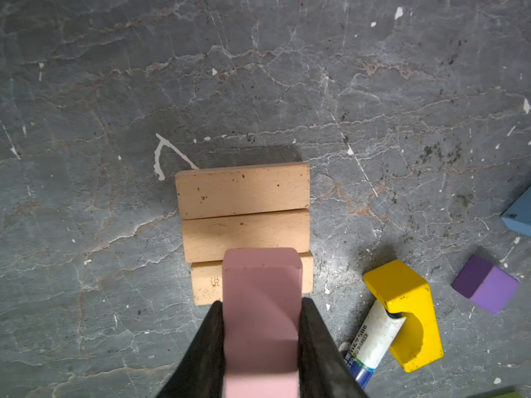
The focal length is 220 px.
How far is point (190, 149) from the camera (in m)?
0.13
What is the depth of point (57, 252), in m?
0.14
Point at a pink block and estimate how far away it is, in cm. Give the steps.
Position in the image: (262, 272)
Edges: (224, 323), (298, 323)
Span in pixels = 298 - 224 = 74 px
True span ≈ 2.7 cm
Depth = focal length · true span / span in pixels = 220 · 2.7 / 74 = 8.0 cm
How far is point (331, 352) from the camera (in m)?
0.07
